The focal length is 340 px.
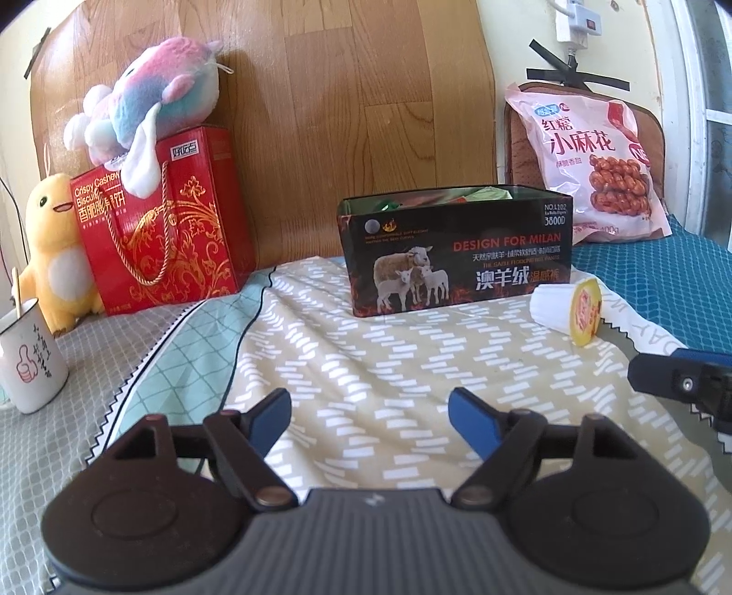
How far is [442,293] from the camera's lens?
27.6 cm

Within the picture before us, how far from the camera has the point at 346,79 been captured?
1.183 feet

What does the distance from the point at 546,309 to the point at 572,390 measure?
0.225 ft

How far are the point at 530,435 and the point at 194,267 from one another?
15.04 inches

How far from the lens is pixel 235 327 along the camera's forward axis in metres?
0.279

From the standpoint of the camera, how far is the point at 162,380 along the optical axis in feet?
0.700

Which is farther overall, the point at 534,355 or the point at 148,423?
the point at 534,355

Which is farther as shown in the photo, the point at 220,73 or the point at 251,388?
the point at 220,73

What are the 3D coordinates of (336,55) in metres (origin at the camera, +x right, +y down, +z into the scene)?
(-0.049, -0.331, 0.343)

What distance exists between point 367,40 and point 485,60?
0.525ft

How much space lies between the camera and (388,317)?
0.898ft

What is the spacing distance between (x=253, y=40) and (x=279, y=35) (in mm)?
36

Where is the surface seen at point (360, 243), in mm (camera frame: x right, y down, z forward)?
(-11, -53, 254)

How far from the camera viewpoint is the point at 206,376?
0.734 ft

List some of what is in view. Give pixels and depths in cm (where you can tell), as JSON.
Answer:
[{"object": "white mug", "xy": [29, 362]}, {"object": "black tin box", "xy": [457, 256], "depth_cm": 26.2}, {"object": "wooden headboard", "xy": [343, 92], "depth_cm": 37.0}, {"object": "red gift bag", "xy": [159, 219], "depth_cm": 32.1}, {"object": "yellow plush duck", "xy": [50, 247]}, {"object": "plush toy", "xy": [146, 114], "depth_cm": 23.8}]

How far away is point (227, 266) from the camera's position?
36.1 centimetres

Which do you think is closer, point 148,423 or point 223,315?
point 148,423

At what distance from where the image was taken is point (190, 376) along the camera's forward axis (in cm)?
22.4
